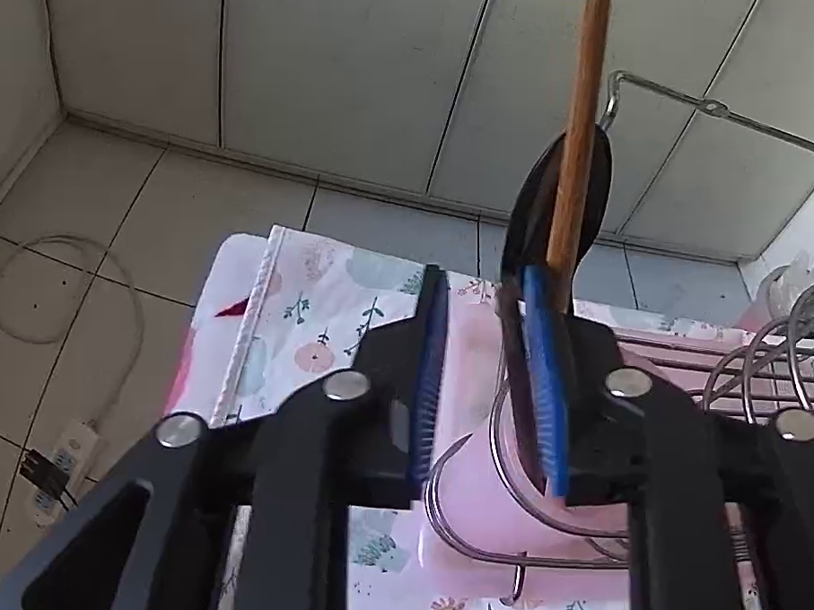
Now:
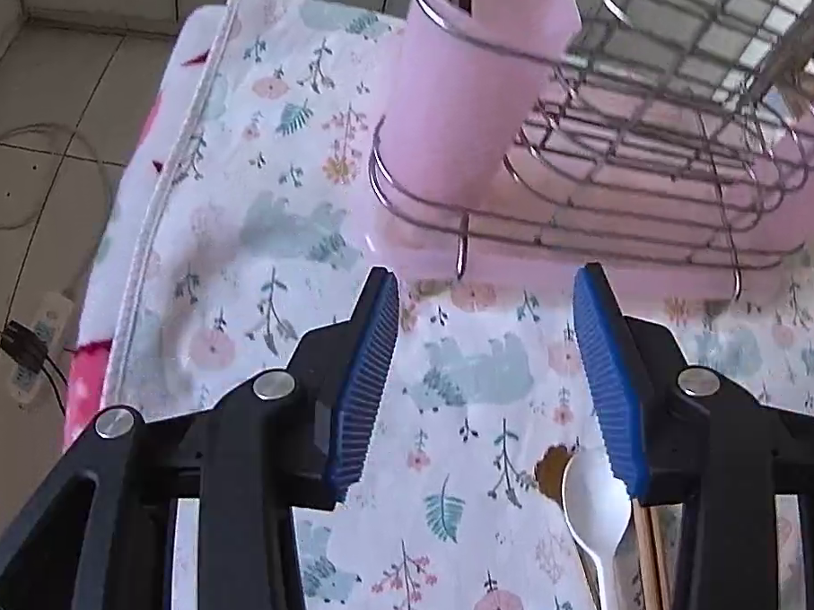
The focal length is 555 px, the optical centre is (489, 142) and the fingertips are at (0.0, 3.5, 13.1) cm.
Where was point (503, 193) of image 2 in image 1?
[562, 542]
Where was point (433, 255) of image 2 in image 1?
[487, 573]
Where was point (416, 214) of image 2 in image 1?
[471, 551]
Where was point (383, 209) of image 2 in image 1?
[436, 538]
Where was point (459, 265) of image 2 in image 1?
[515, 591]
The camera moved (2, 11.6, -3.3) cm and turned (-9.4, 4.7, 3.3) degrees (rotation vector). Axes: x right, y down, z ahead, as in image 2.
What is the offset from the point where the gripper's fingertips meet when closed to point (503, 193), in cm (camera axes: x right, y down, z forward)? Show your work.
In image 1: (562, 542)
Lens distortion: too large to triangulate
Depth ~ 29.1 cm
Right of the camera = (x - centre x) * depth / focal length = (503 - 489) * 29.1 / 555 = 0.7 cm
Down from the camera = (y - centre y) * depth / focal length = (193 - 142) * 29.1 / 555 = 2.7 cm
Offset = (right, down, depth) - fingertips = (0.7, 2.7, 29.1) - (0.0, 3.5, 13.1) = (0.7, -0.8, 16.0) cm
Between the fingers? no
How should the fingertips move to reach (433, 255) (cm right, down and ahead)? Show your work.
In image 1: (487, 573)
Lens distortion: too large to triangulate
Depth ~ 26.3 cm
Right of the camera ~ -2.7 cm
Down from the camera ~ 5.5 cm
Offset = (right, down, depth) - fingertips = (-2.7, 5.5, 26.3) - (0.0, 3.5, 13.1) = (-2.7, 2.0, 13.2) cm
Between the fingers? no
